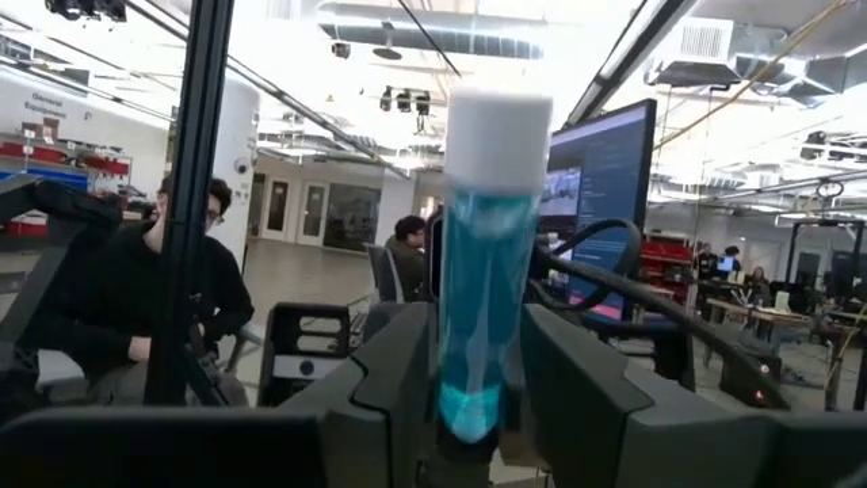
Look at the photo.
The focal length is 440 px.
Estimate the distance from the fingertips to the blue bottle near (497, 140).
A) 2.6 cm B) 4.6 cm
B
